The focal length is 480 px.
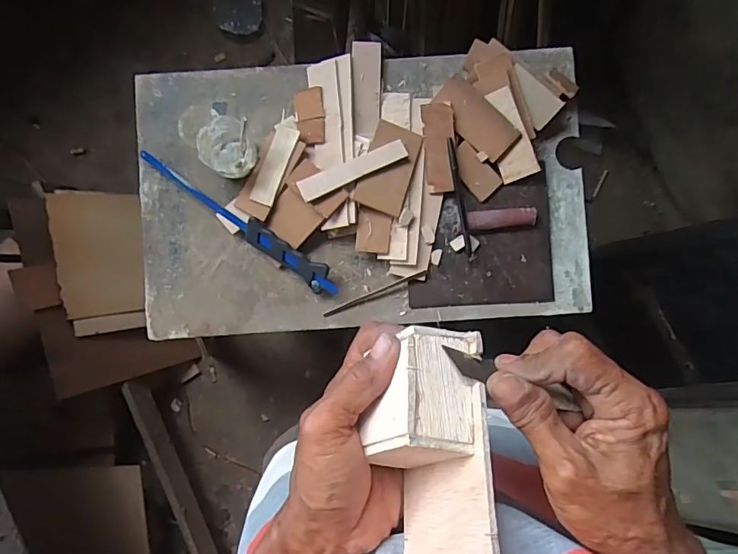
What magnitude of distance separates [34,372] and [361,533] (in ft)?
3.502

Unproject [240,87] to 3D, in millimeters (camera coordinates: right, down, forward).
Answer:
(-168, -248, 626)

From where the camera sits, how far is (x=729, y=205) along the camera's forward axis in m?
1.000

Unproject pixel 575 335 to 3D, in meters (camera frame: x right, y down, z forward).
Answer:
(0.103, 0.029, 0.237)

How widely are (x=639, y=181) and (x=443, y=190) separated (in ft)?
2.502

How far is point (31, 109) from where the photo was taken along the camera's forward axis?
1.185 metres

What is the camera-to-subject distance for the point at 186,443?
120.5 centimetres

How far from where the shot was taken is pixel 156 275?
2.025 ft

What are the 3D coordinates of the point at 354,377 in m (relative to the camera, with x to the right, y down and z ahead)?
(-0.007, 0.053, 0.251)

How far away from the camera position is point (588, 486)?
0.222 meters

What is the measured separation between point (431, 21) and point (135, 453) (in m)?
1.120

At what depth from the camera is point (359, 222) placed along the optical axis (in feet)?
1.960

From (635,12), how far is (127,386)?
133.6cm

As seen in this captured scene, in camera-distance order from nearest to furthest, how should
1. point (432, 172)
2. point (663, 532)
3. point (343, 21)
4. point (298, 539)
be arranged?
point (663, 532) → point (298, 539) → point (432, 172) → point (343, 21)

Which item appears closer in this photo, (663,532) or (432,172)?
(663,532)

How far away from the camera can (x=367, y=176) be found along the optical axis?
589 mm

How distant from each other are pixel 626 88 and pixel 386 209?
818 mm

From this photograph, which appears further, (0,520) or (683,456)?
(683,456)

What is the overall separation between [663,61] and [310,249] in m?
0.875

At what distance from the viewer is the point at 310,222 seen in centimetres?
59.3

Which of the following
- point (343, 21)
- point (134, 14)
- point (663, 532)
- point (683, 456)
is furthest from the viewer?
point (134, 14)

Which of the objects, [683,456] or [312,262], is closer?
[312,262]

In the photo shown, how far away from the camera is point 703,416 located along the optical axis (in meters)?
0.760
